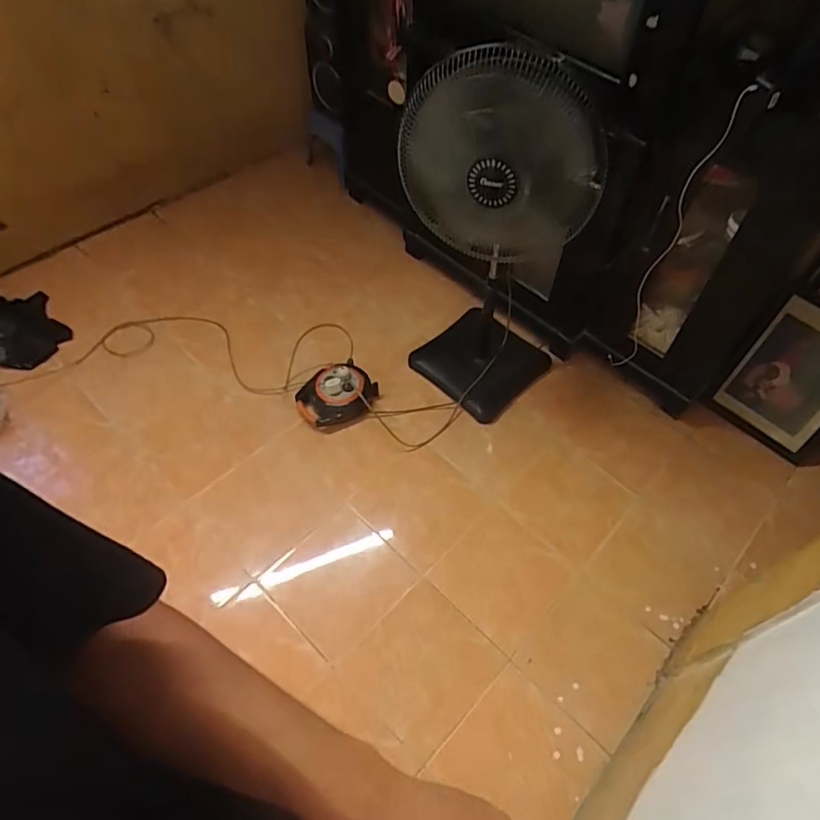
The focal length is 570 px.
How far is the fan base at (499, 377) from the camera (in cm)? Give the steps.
Endpoints: (408, 358), (551, 364)
True span ≈ 46.7 cm
Apparent span = sqrt((551 - 408)^2 + (364 - 358)^2) = 143 px
Distance = focal length * true span / apparent span = 570 * 46.7 / 143 = 186.1 cm
